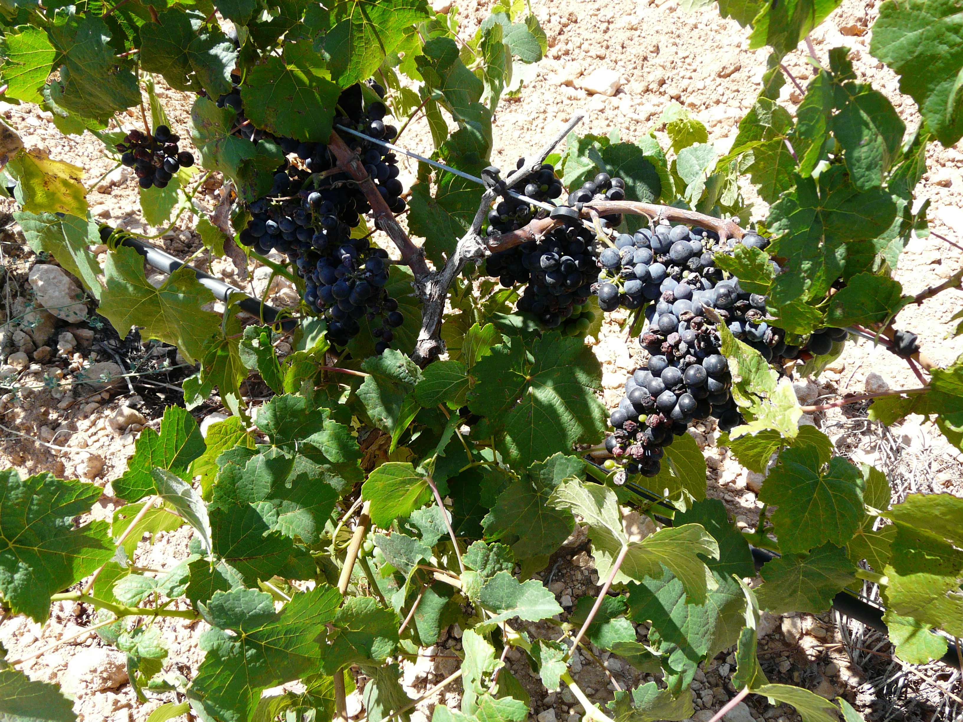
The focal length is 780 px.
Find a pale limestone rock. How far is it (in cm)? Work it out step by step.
Location: (94, 671)
Endpoints: (61, 682), (125, 661)
Apparent size = sqrt((125 - 61)^2 + (682 - 661)^2) = 67 px
True size: about 5.9 cm
Depth = focal length * true size / apparent size = 780 * 5.9 / 67 = 68.7 cm
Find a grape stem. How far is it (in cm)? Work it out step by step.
Location: (467, 255)
Endpoints: (411, 357), (577, 113)
Apparent size = sqrt((577 - 411)^2 + (357 - 113)^2) = 295 px
True size: about 23.7 cm
Depth = focal length * true size / apparent size = 780 * 23.7 / 295 = 62.7 cm
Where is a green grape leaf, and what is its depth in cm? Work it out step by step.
Location: (694, 619)
Endpoints: (667, 681), (723, 505)
Apparent size = sqrt((723 - 667)^2 + (681 - 505)^2) = 185 px
True size: about 13.6 cm
Depth = focal length * true size / apparent size = 780 * 13.6 / 185 = 57.3 cm
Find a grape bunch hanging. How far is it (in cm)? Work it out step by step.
Location: (330, 222)
Endpoints: (342, 93), (347, 342)
Apparent size = sqrt((347 - 342)^2 + (342 - 93)^2) = 249 px
True size: about 20.4 cm
Depth = focal length * true size / apparent size = 780 * 20.4 / 249 = 63.9 cm
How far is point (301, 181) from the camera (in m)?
0.642
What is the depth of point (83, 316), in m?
0.897
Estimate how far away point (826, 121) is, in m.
0.456
